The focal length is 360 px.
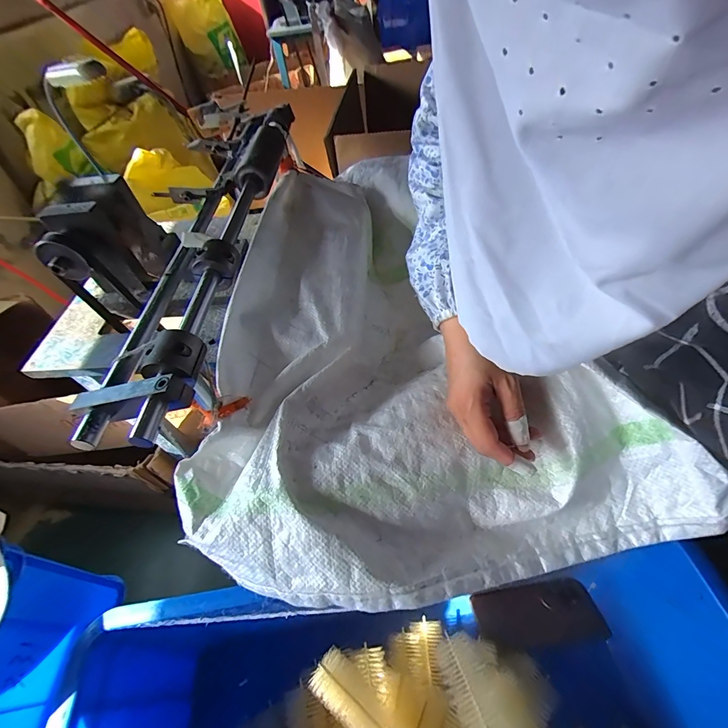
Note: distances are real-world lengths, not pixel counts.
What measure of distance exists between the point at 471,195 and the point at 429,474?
23.1 centimetres

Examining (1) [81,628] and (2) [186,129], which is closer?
(1) [81,628]

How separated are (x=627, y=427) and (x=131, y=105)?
5.635 feet

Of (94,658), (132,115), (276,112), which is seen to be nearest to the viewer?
(94,658)

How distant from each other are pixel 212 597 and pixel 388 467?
0.224m

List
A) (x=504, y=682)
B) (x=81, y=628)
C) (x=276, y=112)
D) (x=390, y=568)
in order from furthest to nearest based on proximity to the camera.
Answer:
(x=276, y=112) > (x=81, y=628) > (x=504, y=682) > (x=390, y=568)

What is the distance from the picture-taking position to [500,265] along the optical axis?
0.572 ft

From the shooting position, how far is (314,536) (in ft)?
0.930

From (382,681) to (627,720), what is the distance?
1.017 ft

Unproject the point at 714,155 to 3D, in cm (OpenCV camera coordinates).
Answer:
(8.2, -4.9, 8.5)

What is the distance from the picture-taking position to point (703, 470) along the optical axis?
273 millimetres

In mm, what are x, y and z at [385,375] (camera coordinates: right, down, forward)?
(29, 15, 484)

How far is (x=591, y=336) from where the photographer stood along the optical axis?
164mm

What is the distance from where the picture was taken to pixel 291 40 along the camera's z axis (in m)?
1.762

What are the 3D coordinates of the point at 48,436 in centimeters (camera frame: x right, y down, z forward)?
(-60.6, 13.9, 69.9)

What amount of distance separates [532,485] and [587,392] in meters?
0.094

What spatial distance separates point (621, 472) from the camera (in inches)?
12.43

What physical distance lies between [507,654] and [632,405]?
373mm

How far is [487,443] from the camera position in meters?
0.288

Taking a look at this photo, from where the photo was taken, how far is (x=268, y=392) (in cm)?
36.4

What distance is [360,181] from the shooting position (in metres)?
0.656

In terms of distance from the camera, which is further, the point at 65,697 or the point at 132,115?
the point at 132,115

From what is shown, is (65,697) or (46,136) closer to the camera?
(65,697)
